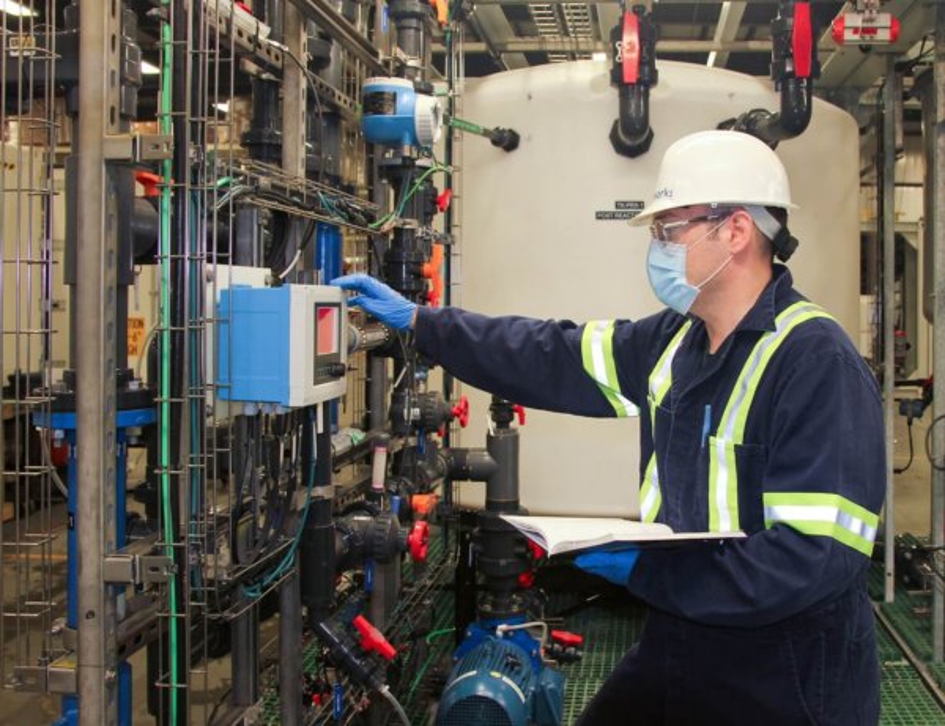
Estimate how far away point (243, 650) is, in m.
2.164
